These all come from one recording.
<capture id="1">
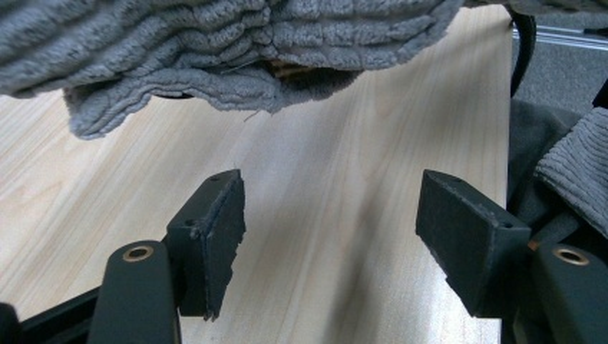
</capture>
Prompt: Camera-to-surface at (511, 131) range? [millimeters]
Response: 268 mm.

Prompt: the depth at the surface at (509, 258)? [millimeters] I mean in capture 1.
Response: 71 mm.

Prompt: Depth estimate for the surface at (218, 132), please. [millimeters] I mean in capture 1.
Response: 193 mm.

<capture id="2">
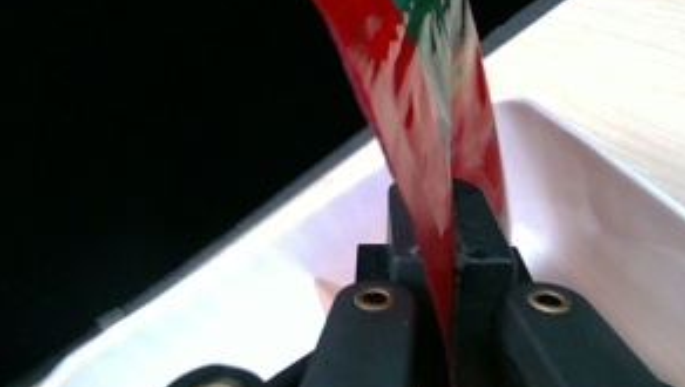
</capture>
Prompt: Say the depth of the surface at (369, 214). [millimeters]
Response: 239 mm.

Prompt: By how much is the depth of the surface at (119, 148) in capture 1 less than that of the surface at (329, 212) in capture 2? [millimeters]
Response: 40 mm.

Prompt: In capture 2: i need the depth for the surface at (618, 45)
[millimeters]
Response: 332 mm.

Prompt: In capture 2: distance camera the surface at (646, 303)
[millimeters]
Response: 221 mm.

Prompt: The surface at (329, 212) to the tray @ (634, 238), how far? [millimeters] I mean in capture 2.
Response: 145 mm.

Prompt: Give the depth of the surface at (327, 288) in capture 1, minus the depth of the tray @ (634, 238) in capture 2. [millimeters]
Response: -90 mm.

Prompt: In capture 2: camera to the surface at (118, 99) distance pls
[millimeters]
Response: 854 mm.

